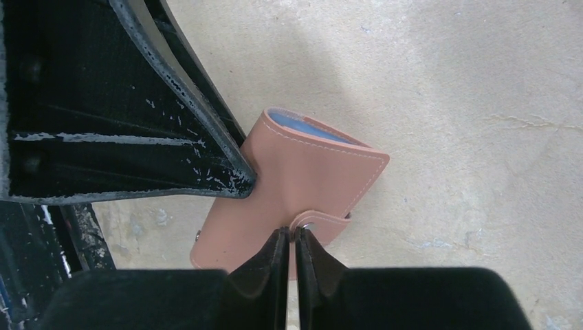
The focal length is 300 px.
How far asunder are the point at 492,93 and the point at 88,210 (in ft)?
1.000

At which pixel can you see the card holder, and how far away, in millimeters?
(303, 175), 137 millimeters

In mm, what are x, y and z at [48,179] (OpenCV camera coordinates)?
(-74, 3, 88)

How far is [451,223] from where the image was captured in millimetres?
200

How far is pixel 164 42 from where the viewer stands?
85 millimetres

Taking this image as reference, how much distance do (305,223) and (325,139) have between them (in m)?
0.042

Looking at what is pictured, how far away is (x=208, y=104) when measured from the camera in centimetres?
10.7

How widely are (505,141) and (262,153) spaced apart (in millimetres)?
163

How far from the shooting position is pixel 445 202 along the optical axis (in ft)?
0.654

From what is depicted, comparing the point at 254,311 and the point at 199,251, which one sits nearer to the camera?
the point at 254,311

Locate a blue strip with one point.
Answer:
(309, 126)

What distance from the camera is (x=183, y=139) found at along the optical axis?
10.4 cm

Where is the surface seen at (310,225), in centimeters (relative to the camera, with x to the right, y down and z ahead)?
(0.7, 2.8, 14.5)

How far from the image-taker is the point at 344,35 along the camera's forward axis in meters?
0.200

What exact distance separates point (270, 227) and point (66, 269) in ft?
0.643

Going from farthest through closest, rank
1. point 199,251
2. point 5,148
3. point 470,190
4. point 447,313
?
point 470,190 > point 199,251 > point 5,148 > point 447,313

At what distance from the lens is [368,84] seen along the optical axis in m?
0.200

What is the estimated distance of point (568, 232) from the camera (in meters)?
0.191

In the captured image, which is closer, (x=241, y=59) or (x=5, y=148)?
(x=5, y=148)
